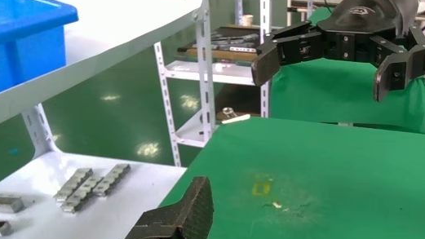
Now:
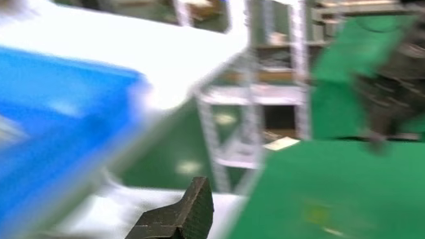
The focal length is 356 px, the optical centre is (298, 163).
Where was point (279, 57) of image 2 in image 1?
[245, 38]
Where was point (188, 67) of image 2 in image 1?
[138, 21]
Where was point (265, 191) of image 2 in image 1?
[214, 163]
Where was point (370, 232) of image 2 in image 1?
[316, 208]
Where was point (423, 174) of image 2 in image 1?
[375, 158]
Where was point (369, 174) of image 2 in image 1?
[321, 155]
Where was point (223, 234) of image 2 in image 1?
[165, 202]
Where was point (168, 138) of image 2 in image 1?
[126, 114]
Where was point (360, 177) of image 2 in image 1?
[312, 156]
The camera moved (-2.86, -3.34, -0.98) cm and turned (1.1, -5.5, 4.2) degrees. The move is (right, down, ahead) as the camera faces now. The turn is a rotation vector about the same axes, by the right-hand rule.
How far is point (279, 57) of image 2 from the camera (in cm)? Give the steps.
Match in image 1: (245, 38)
Lens distortion: small
With the camera's turn undone = (245, 38) rotated by (-1.1, 5.5, -4.2) degrees = (271, 50)
Parallax in x = 271 − 279 = -8 px, too small to triangulate
Depth by eye ≈ 162.6 cm
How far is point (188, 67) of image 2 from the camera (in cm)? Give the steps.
Match in image 1: (138, 21)
Lens distortion: small
With the camera's turn undone = (138, 21) rotated by (-1.1, 5.5, -4.2) degrees = (169, 44)
Parallax in y = 44 − 67 = -23 px
Pixels from centre = 44 − 163 = -119 px
Depth = (focal length × move down − pixels from centre × move ahead) / parallax = (356 × (-3.34) − (-119) × (-0.98)) / (-23) = (-1189.04 − 116.62) / (-23) = -1305.66 / (-23) = 56.8 cm
